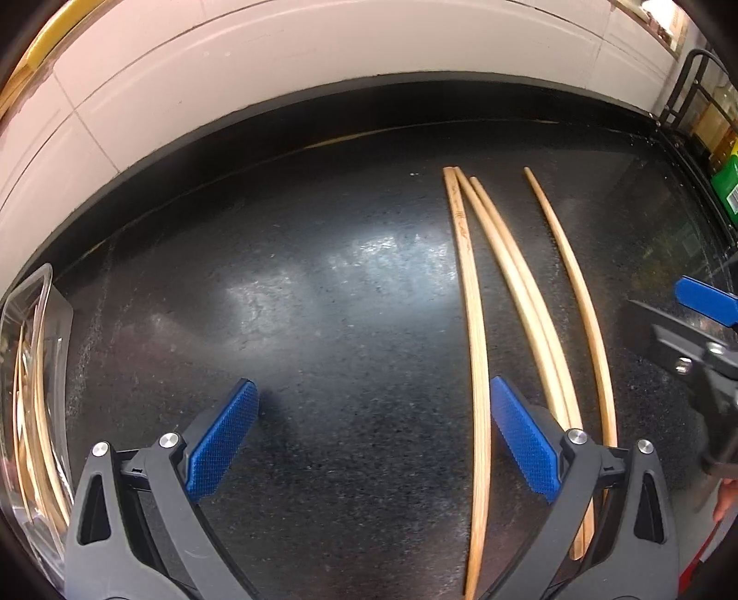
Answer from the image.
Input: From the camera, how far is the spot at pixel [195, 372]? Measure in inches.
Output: Depth: 4.7 in.
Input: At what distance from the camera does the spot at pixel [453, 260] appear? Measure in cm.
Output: Approximately 13.8 cm.
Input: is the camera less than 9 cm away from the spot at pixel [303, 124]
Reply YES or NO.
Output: NO
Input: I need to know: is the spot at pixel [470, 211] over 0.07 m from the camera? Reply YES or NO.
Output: YES
